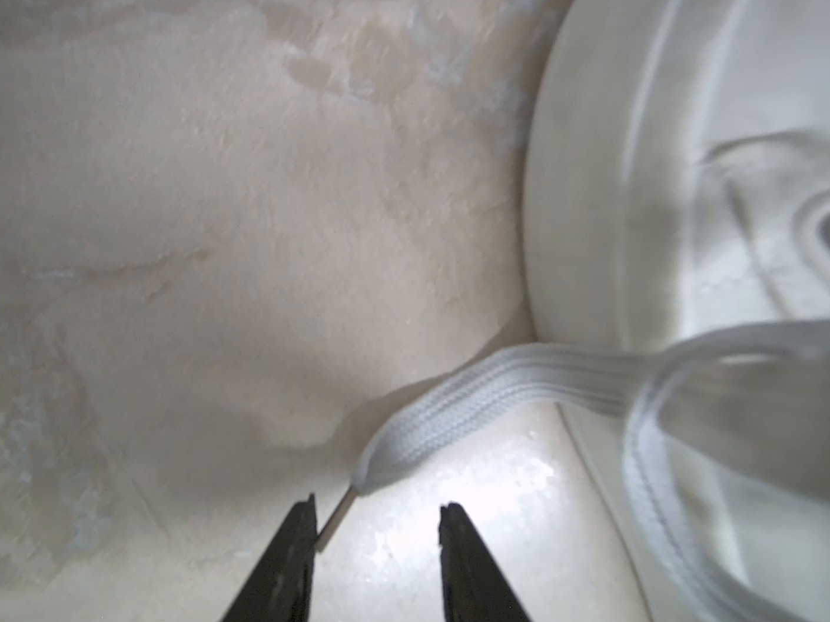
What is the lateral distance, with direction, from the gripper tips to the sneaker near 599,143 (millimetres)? 48 millimetres to the right
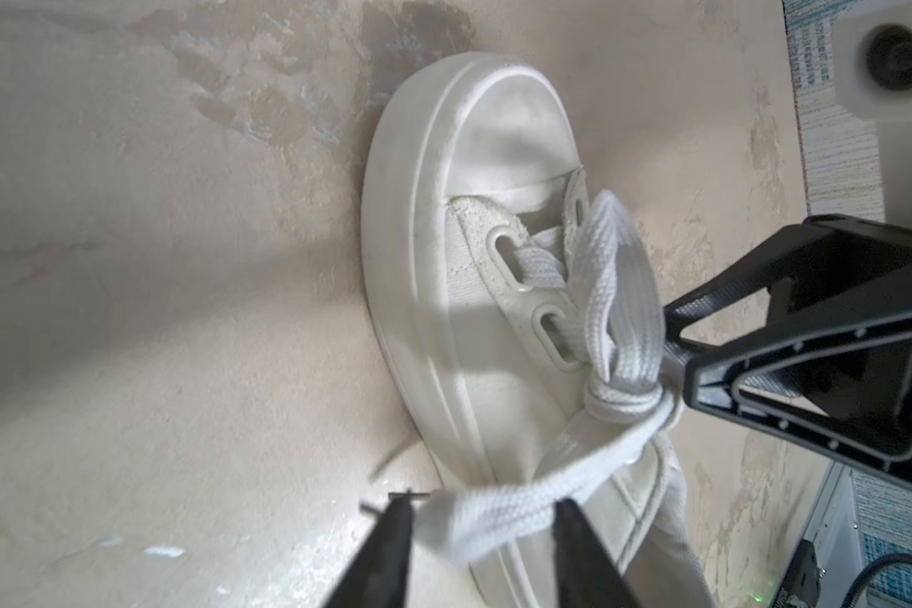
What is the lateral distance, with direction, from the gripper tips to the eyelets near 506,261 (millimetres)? 10 millimetres to the right
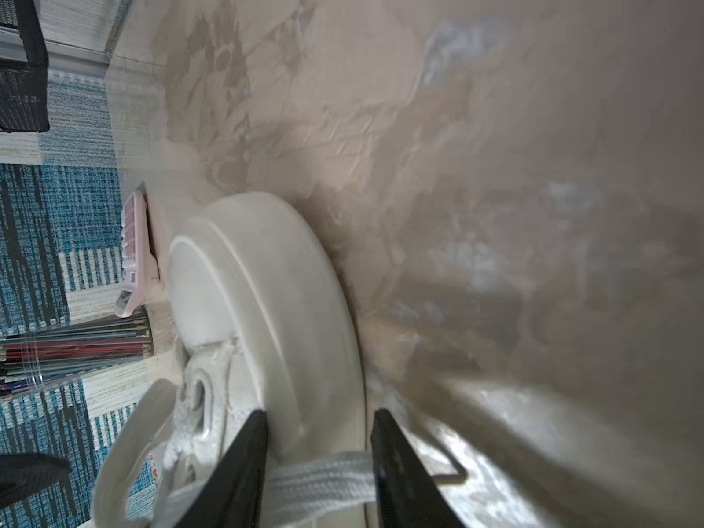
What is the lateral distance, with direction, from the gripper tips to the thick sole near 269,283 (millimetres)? 16 millimetres to the left
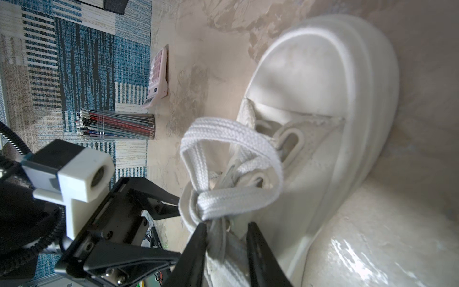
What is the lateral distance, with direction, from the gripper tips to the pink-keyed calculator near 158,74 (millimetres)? 166 millimetres to the left
